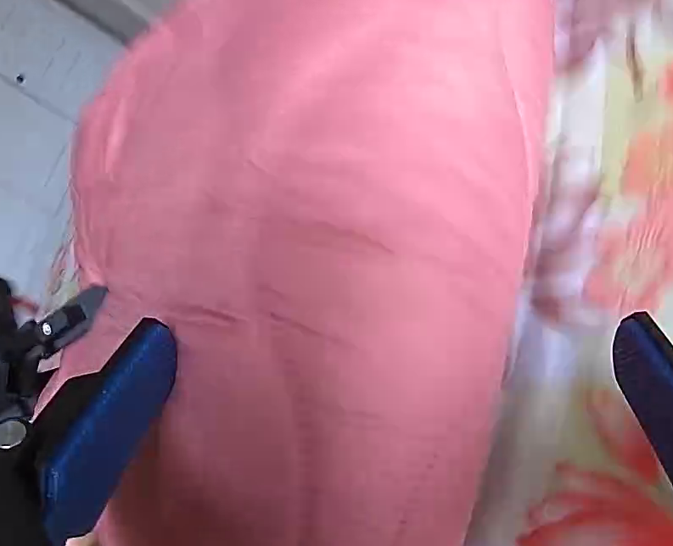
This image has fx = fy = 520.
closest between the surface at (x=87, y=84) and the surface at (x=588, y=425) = The surface at (x=588, y=425).
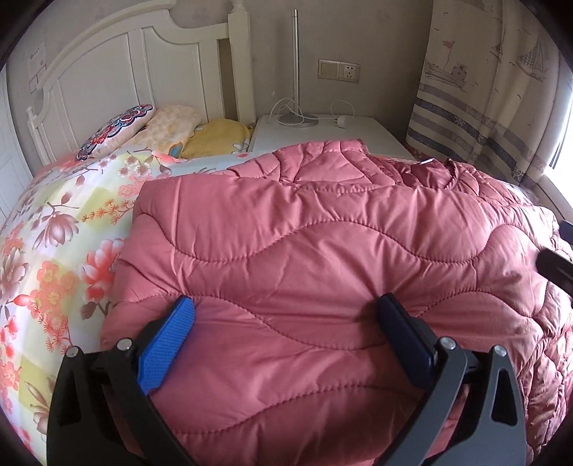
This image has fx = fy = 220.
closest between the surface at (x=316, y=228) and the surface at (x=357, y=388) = The surface at (x=357, y=388).
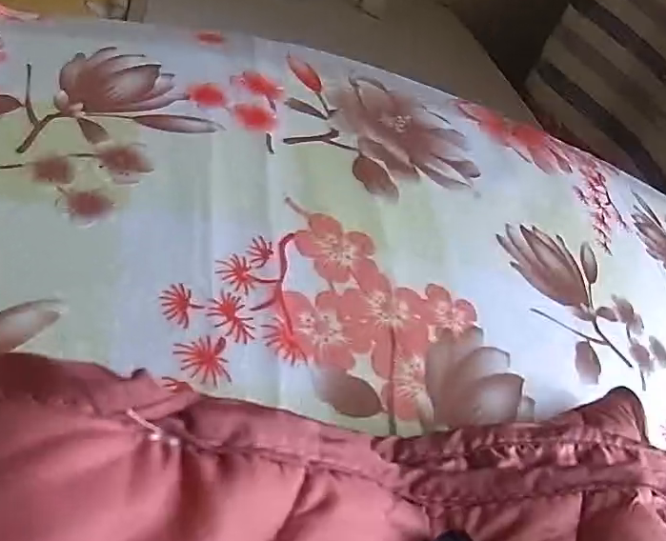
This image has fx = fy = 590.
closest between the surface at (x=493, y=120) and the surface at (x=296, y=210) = The surface at (x=296, y=210).
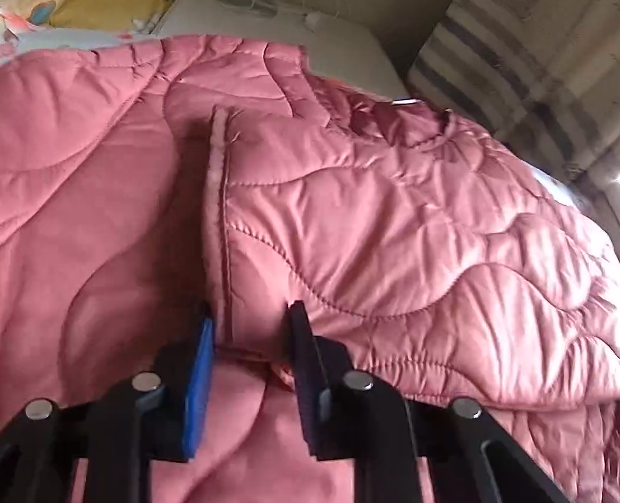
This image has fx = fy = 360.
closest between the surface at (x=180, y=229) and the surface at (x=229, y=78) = The surface at (x=180, y=229).
